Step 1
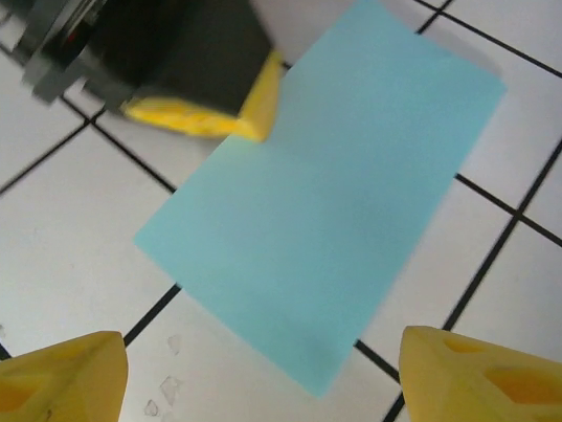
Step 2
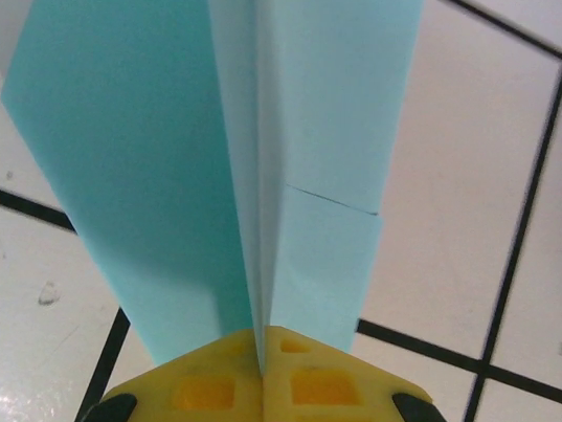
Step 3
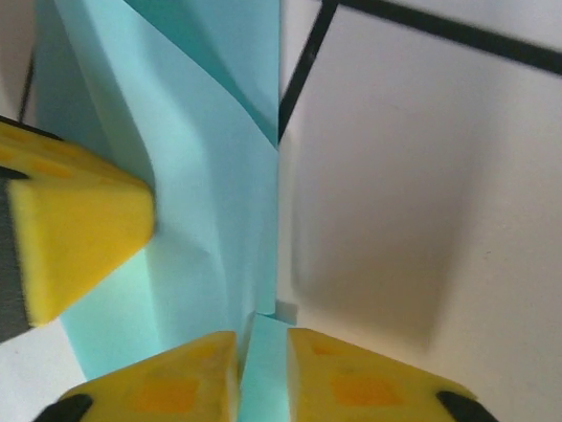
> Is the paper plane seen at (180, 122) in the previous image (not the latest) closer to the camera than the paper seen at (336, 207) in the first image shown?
yes
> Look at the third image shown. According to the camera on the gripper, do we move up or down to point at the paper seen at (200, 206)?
up
